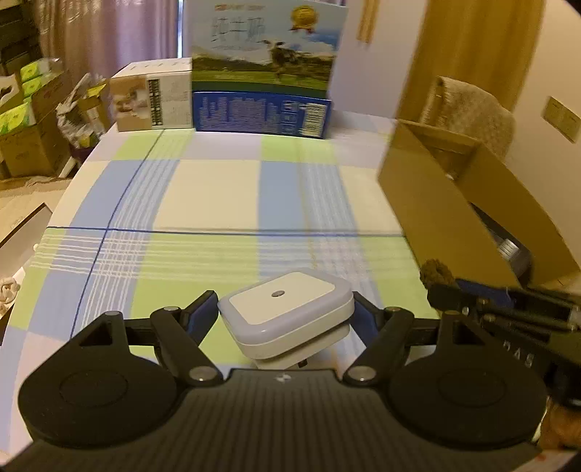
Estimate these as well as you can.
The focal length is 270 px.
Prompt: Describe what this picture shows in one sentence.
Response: A black gripper holds a glossy white rounded object above a table with a pale blue, green and white checked pattern, with boxes at the far edge and an open brown box on the right.

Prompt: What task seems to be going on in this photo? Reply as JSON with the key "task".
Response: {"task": "gripping and moving a glossy white object over a table"}

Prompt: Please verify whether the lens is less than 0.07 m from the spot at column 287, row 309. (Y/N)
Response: N

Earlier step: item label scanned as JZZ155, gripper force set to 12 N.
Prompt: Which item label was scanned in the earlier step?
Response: The scanned item label was JZZ155.

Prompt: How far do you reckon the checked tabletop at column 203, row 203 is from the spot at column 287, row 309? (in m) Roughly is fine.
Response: about 0.30 m

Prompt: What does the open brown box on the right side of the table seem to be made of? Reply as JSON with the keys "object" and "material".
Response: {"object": "open brown box", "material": "cardboard"}

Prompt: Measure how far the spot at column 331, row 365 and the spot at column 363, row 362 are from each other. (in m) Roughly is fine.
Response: about 0.21 m

